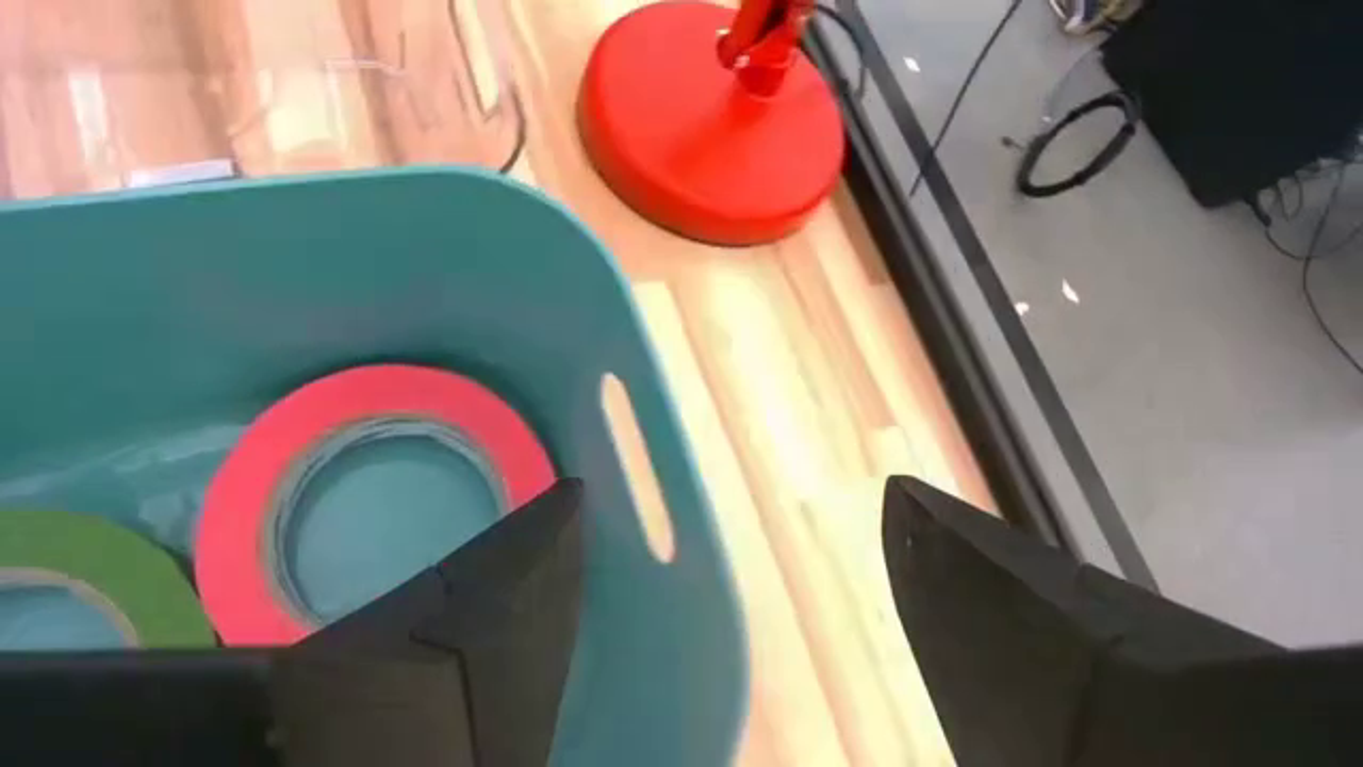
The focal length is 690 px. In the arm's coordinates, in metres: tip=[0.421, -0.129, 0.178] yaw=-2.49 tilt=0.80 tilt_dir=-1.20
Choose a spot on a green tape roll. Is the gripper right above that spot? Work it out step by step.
Green tape roll: pixel (69, 550)
Spot straight below the gripper: (569, 611)
Error right in the image ~ -0.160 m
Error up in the image ~ 0.010 m
Image right, in the arm's axes = (cos(yaw), sin(yaw)) = (cos(-2.49), sin(-2.49)) = (-0.795, -0.606)
Image up, in the arm's axes = (-sin(yaw), cos(yaw)) = (0.606, -0.795)
Move = error right * image right + error up * image up = -0.160 * (-0.795, -0.606) + 0.010 * (0.606, -0.795) = (0.133, 0.089) m
Target = tip + move = (0.421, -0.129) + (0.133, 0.089) = (0.554, -0.040) m
Length of the move = sqrt(0.133**2 + 0.089**2) = 0.160 m
Lined up (within 0.02 m)? 0.160 >= 0.02, so no
